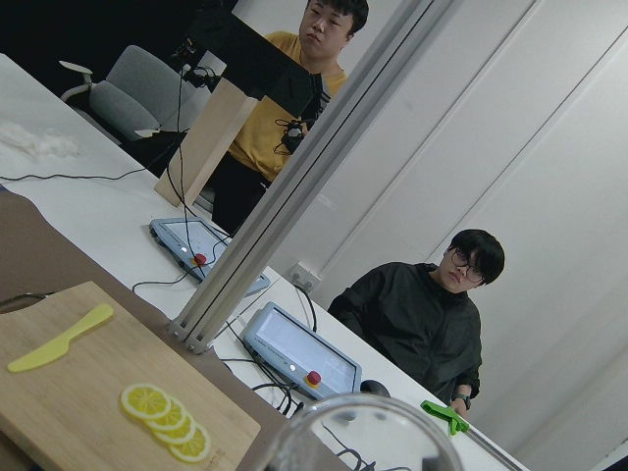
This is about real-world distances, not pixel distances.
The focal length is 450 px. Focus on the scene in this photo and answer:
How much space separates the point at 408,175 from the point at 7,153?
6.160 feet

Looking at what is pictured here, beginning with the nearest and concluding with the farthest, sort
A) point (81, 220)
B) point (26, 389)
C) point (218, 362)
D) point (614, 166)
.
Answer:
point (26, 389) → point (218, 362) → point (81, 220) → point (614, 166)

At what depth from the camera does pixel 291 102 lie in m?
1.224

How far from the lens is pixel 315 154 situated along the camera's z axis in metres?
0.597

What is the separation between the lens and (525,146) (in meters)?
2.329

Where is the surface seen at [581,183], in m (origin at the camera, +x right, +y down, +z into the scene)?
(1.360, -0.260, 2.316)

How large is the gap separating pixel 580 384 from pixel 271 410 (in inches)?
82.62

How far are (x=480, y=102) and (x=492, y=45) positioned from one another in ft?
0.911

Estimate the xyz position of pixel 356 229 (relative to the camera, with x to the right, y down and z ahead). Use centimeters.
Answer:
(23.4, -2.7, 256.6)

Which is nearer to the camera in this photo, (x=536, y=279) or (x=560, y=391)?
(x=560, y=391)

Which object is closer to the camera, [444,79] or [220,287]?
[220,287]

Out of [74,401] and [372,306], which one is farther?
[372,306]

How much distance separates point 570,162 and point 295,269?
1.566m

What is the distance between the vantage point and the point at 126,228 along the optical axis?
3.560 ft

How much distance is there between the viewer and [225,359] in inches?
35.86

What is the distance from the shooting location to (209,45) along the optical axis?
1.245 m

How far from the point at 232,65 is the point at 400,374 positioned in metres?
1.009

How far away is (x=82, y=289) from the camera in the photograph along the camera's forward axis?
25.19 inches

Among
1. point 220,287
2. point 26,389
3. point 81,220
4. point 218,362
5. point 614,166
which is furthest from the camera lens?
point 614,166

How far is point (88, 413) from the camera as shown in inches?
19.36

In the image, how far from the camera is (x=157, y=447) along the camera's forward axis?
0.508 m

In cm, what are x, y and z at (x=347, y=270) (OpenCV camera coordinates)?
(19.0, 21.2, 263.9)

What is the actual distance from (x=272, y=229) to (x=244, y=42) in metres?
0.790
